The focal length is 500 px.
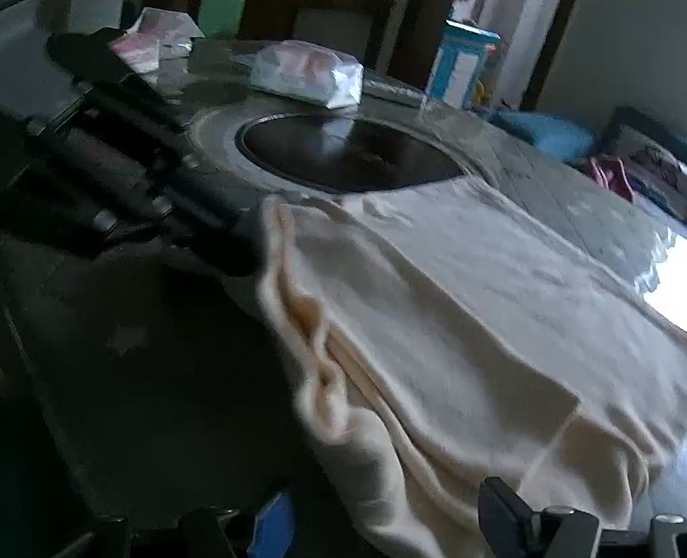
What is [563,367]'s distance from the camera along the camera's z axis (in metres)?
0.265

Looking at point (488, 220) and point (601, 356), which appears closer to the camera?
point (601, 356)

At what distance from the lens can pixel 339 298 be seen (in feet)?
0.868

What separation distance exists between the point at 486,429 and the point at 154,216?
164 millimetres

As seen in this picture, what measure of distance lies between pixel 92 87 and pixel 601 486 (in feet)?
0.964

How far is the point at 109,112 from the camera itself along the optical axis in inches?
7.92

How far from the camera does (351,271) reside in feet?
0.918

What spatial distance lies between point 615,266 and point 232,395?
370 millimetres

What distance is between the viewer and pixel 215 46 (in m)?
0.855

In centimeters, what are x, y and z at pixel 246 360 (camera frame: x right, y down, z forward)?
(-4.6, 3.7, 23.1)

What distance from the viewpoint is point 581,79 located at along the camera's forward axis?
1889 millimetres

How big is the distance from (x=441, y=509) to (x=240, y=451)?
82 millimetres

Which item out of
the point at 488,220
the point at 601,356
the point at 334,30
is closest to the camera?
the point at 601,356

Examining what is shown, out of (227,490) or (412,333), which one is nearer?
(227,490)

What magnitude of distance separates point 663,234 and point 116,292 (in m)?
0.609

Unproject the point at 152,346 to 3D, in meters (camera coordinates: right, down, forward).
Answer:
(-0.092, 0.029, 0.226)

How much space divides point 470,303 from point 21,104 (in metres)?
0.263

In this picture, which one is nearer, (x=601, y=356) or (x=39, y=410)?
(x=39, y=410)

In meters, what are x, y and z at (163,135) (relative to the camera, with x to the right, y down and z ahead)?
(-0.082, -0.068, 0.214)

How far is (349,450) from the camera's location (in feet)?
0.553

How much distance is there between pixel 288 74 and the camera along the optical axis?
593 mm

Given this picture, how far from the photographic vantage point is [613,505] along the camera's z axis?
17.8 cm

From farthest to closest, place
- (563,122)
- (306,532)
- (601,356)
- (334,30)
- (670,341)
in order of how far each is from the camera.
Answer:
(334,30) > (563,122) > (670,341) > (601,356) > (306,532)
